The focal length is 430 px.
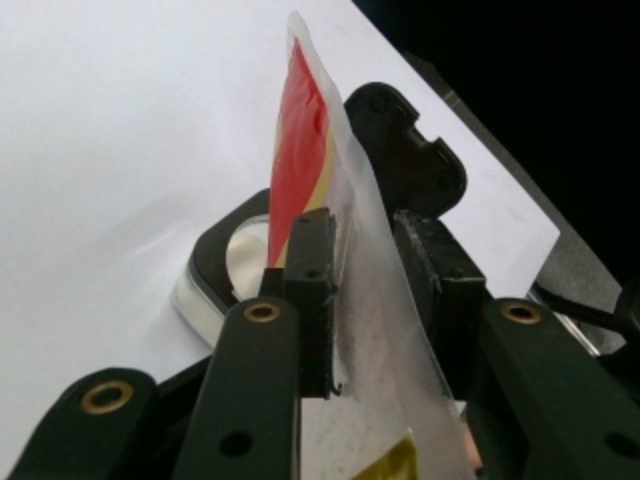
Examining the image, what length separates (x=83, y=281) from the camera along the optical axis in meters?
0.259

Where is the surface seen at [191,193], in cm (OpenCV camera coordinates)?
(-9.2, -3.4, 30.9)

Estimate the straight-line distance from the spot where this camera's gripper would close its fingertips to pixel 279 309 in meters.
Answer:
0.040

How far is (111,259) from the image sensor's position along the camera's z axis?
0.270m

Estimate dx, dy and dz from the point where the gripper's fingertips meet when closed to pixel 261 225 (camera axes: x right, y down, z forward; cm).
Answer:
(-4.3, -1.5, 12.7)

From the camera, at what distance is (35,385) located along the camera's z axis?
0.231 m

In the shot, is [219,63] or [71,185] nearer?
[71,185]

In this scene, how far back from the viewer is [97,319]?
255 millimetres

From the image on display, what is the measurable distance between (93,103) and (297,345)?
303 mm

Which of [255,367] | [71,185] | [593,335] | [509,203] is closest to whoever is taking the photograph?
[255,367]

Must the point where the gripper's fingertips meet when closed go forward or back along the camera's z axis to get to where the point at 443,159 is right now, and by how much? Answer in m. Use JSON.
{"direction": "forward", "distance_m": 0.087}

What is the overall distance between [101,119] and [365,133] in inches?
7.84

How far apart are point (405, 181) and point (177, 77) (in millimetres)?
222

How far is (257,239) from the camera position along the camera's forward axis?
236 millimetres

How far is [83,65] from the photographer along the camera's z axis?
1.010 feet

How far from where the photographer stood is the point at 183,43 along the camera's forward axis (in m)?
0.352

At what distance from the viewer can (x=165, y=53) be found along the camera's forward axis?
341 millimetres

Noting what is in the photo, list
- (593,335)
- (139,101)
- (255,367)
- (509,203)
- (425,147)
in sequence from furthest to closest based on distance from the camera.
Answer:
1. (593,335)
2. (509,203)
3. (139,101)
4. (425,147)
5. (255,367)

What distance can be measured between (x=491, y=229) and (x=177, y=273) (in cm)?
29.7

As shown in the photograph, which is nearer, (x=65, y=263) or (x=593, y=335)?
(x=65, y=263)

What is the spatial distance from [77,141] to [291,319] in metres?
0.278

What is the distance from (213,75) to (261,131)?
6.1 cm

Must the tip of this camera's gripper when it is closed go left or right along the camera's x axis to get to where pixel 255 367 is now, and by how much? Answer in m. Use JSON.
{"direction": "left", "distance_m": 0.020}

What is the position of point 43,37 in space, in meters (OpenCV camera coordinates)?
(-0.196, -0.144, 0.303)

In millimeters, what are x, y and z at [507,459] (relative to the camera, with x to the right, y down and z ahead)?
(29, 34, 67)

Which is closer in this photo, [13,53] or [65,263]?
[65,263]

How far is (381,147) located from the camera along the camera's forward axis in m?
0.210
